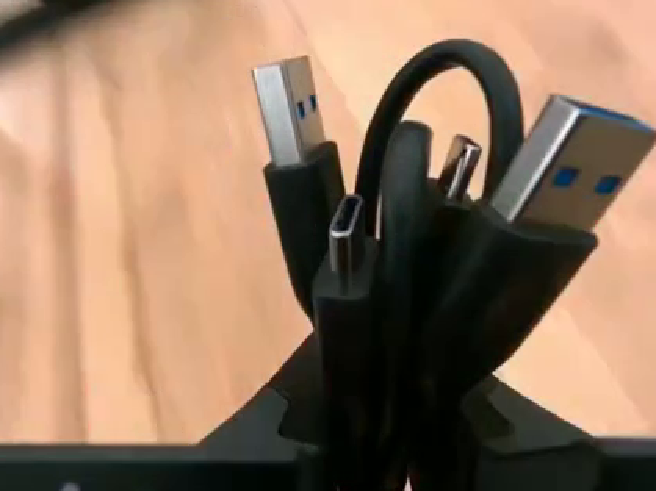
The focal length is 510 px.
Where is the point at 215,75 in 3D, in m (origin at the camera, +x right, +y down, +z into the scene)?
(-0.099, -0.148, 0.438)

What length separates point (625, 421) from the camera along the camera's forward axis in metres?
0.229

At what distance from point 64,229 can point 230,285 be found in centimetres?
16.2

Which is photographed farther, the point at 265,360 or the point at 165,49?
the point at 165,49

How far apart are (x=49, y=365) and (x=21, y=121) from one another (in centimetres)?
28.1

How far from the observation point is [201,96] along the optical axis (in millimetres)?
429

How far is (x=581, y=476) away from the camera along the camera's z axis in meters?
0.040

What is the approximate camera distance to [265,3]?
478 millimetres

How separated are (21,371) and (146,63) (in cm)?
30.1

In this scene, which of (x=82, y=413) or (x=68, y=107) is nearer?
(x=82, y=413)

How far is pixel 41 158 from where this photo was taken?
1.440 ft

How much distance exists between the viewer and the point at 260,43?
1.469 feet

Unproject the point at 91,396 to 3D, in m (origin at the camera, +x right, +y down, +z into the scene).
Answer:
(-0.145, 0.092, 0.300)

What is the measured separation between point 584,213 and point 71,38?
612 millimetres

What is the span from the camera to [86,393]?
0.301 meters

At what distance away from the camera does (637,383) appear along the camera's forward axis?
0.236 m
